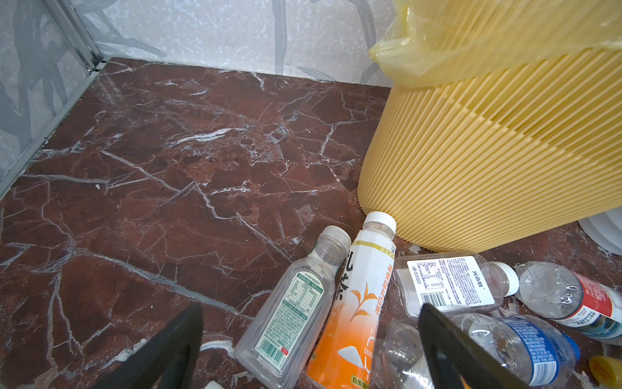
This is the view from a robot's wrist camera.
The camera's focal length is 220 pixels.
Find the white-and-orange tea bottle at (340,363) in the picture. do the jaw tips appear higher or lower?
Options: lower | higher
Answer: higher
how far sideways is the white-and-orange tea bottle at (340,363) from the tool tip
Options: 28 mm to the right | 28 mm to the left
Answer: 28 mm to the right
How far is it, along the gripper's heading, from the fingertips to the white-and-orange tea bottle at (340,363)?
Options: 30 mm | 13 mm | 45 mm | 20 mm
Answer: 45 mm
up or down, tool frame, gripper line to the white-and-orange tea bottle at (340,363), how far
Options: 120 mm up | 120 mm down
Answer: 120 mm down
